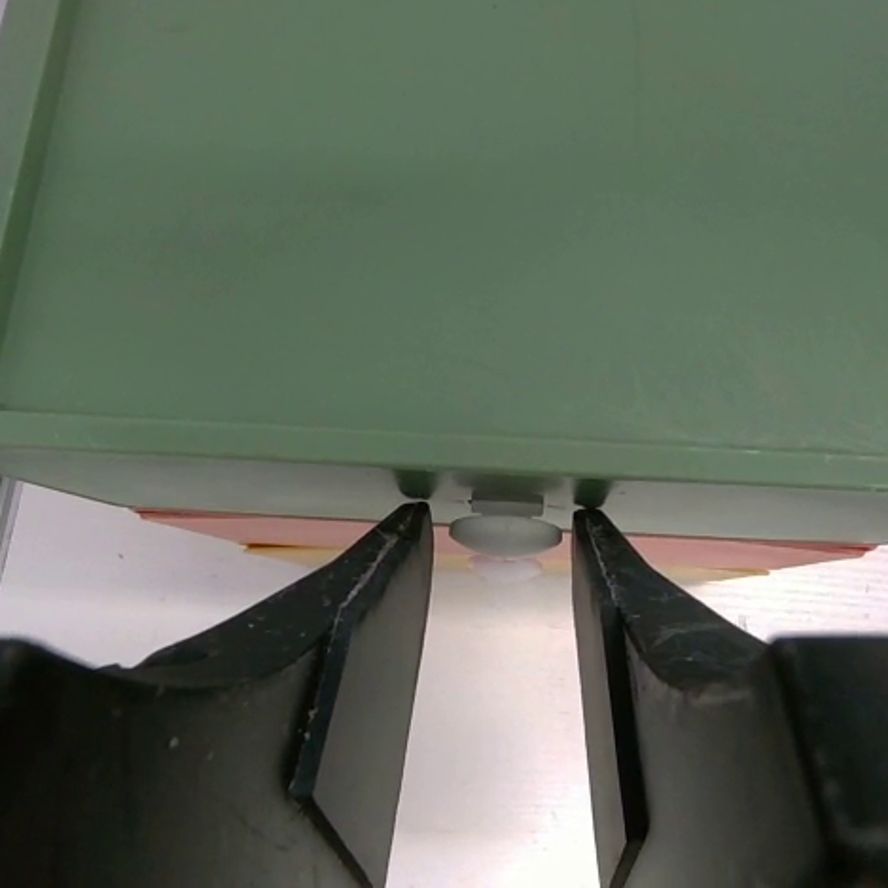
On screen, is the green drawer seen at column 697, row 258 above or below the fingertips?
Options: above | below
above
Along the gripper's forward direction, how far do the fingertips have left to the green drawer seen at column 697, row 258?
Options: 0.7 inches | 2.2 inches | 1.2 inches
0.7 inches
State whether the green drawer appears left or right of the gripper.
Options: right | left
right
